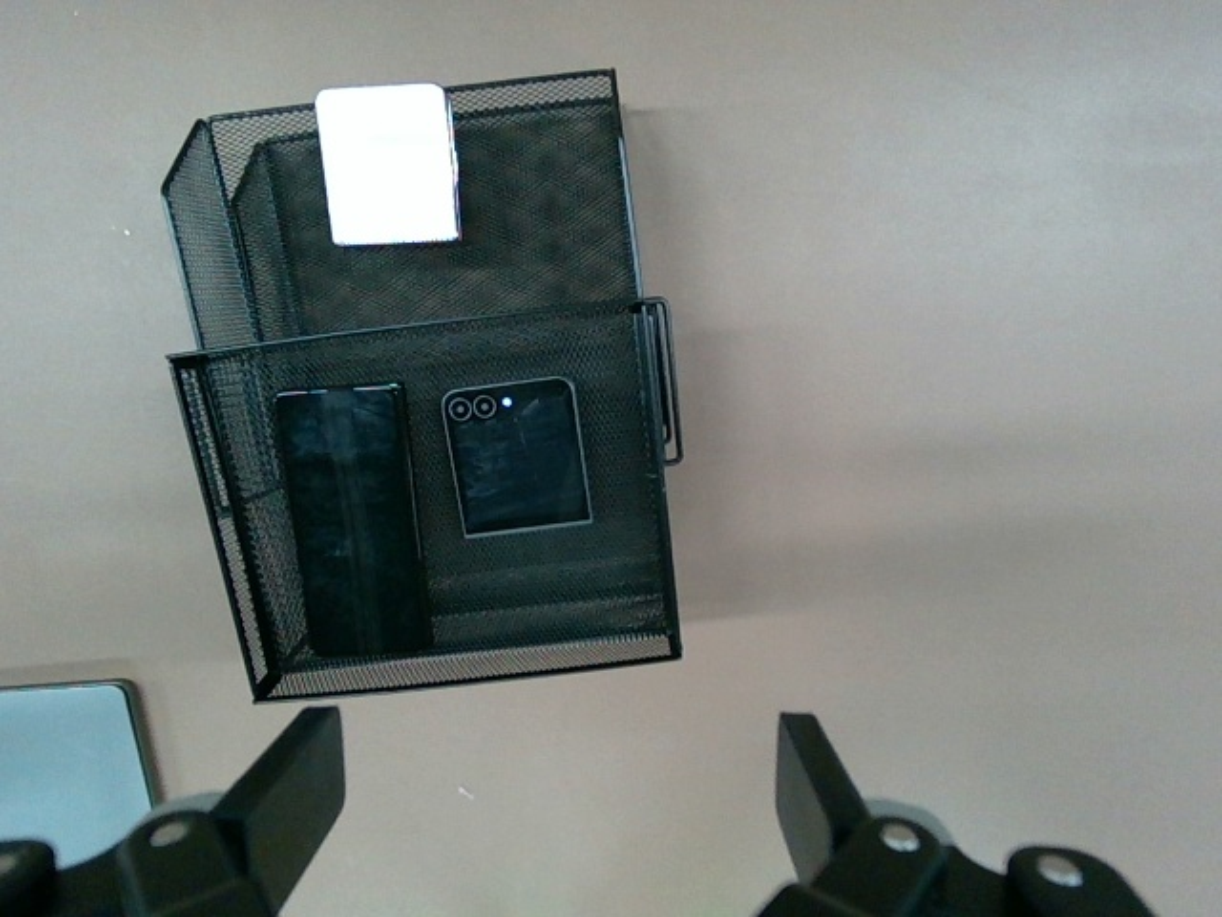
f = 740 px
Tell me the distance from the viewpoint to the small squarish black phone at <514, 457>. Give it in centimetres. 39.8 cm
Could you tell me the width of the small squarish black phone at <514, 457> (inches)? 2.8 in
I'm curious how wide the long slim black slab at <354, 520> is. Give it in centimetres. 7.1 cm
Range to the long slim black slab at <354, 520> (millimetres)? 410 mm
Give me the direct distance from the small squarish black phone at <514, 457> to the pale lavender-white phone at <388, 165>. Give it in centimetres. 18.7 cm
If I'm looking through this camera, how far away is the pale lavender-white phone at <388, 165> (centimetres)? 42.3 cm
